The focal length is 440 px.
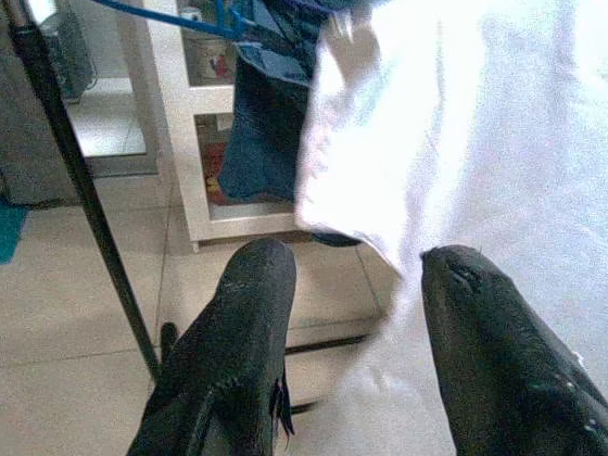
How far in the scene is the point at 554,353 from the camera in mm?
62

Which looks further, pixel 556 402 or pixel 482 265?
pixel 482 265

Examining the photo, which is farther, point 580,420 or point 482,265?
point 482,265

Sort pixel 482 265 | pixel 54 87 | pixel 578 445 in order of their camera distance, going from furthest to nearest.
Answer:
pixel 54 87, pixel 482 265, pixel 578 445

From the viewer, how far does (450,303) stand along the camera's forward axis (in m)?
0.081

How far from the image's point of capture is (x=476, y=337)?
7.1 centimetres

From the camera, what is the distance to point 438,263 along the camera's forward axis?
86 mm

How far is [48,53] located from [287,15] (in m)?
0.284

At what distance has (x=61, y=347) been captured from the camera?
0.871 meters

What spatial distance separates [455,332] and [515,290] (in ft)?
0.042

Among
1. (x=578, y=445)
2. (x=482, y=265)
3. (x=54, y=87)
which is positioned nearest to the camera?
(x=578, y=445)

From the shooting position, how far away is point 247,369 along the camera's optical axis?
6.4cm

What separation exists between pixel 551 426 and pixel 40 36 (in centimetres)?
56.8

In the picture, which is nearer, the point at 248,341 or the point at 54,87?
the point at 248,341

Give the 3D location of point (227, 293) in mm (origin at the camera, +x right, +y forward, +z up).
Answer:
(-13, 76, -11)

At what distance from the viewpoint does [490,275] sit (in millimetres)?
78

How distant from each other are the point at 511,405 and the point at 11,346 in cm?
103.0

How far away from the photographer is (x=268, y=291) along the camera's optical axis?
76 mm

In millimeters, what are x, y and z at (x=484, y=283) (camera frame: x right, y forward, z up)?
(32, 76, -10)

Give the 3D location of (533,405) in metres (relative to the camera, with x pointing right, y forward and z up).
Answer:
(0.032, 0.060, -0.025)

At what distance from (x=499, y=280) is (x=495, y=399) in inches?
0.81

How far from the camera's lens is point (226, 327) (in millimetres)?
69
